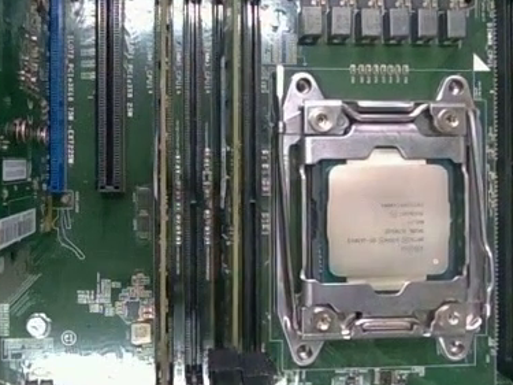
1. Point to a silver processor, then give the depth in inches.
<386, 224>, 7 inches
